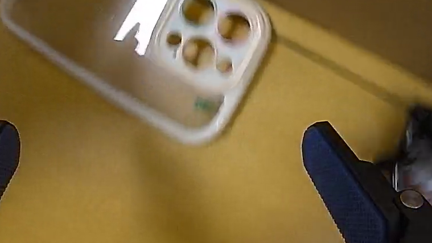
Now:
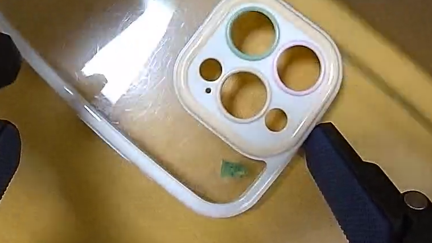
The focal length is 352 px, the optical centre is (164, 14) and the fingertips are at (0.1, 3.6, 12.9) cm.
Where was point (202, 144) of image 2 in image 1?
[177, 91]
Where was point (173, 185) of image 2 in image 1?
[161, 122]
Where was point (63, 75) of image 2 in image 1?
[70, 60]
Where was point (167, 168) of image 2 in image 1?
[155, 111]
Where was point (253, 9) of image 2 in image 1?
out of view
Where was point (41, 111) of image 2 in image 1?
[58, 87]
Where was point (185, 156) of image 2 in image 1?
[166, 101]
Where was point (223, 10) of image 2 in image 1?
out of view
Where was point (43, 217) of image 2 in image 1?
[69, 164]
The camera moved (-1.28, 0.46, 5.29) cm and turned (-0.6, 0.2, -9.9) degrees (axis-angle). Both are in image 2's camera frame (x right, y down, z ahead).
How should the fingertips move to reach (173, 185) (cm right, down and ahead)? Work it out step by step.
In image 1: (161, 122)
Lens distortion: too large to triangulate
Depth by eye ≈ 11.0 cm
Right of the camera ≈ 0.3 cm
Down from the camera ≈ 5.8 cm
From the fingertips = (right, down, depth) - fingertips = (0.3, 5.8, 11.0) - (0.1, 3.6, 12.9) = (0.2, 2.2, -1.9) cm
If I closed now, would that point be between the fingertips? maybe
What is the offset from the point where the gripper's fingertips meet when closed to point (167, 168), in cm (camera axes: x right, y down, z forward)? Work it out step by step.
In image 1: (155, 111)
Lens distortion: too large to triangulate
Depth by eye ≈ 11.3 cm
Right of the camera ≈ 0.1 cm
Down from the camera ≈ 5.3 cm
From the fingertips = (right, down, depth) - fingertips = (0.1, 5.3, 11.3) - (0.1, 3.6, 12.9) = (0.0, 1.7, -1.6) cm
If I closed now, would that point be between the fingertips? maybe
